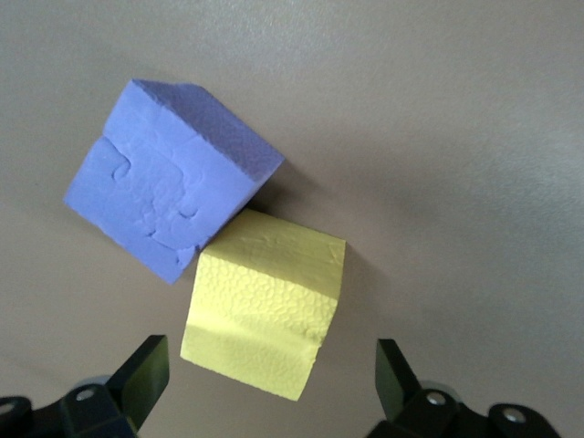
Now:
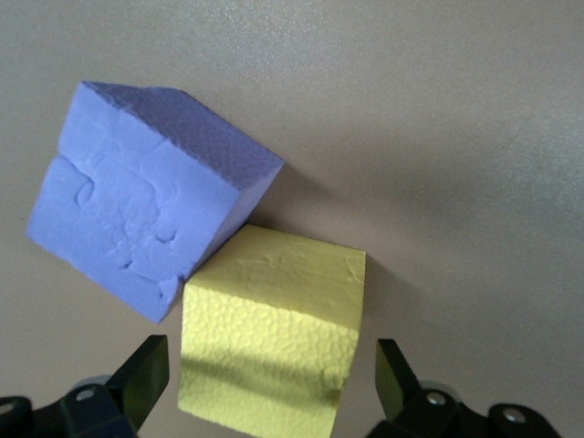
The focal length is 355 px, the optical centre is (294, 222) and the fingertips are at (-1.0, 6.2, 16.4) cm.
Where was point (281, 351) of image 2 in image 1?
[274, 312]
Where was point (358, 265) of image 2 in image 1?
[338, 251]
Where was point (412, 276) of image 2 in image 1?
[382, 263]
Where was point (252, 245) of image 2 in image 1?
[252, 227]
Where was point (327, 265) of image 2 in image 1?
[313, 249]
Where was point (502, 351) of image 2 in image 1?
[448, 331]
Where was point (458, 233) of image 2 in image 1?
[423, 231]
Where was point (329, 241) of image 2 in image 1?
[316, 229]
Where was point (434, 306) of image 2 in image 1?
[397, 290]
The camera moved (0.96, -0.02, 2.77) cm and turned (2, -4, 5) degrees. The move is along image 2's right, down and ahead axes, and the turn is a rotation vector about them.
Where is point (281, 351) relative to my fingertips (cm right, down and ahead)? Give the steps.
In image 1: (274, 312)
Lens distortion: small
With the camera's turn undone = (274, 312) rotated by (-2, 4, -5) degrees = (307, 326)
Parallax in x = 307 - 281 = 26 px
Pixels from centre = 307 - 294 = 13 px
Depth = (focal length × move right - pixels from centre × move ahead) / parallax = (355 × 0.96 - 13 × 2.77) / 26 = (340.8 - 36.01) / 26 = 304.79 / 26 = 11.7 cm
Right of the camera = (x - centre x) × depth / focal length = (281 - 294) × 11.7 / 355 = -0.4 cm
Down from the camera = (y - centre y) × depth / focal length = (351 - 222) × 11.7 / 355 = 4.3 cm
From the fingertips = (right, down, depth) - fingertips = (-0.4, 4.3, 11.7) - (-1.0, 6.2, 16.4) = (0.6, -1.9, -4.7) cm
Would the fingertips close on that exact spot? no
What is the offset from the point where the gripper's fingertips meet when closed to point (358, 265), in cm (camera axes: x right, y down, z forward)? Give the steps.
In image 1: (338, 251)
Lens distortion: small
With the camera's turn undone = (338, 251) rotated by (-2, 4, -5) degrees = (367, 259)
Parallax in x = 367 - 358 = 9 px, too small to triangulate
Depth ≈ 15.2 cm
Right of the camera = (x - centre x) × depth / focal length = (358 - 294) × 15.2 / 355 = 2.7 cm
Down from the camera = (y - centre y) × depth / focal length = (265 - 222) × 15.2 / 355 = 1.8 cm
From the fingertips = (right, down, depth) - fingertips = (2.7, 1.8, 15.2) - (-1.0, 6.2, 16.4) = (3.7, -4.4, -1.2) cm
Would the fingertips close on that exact spot? no
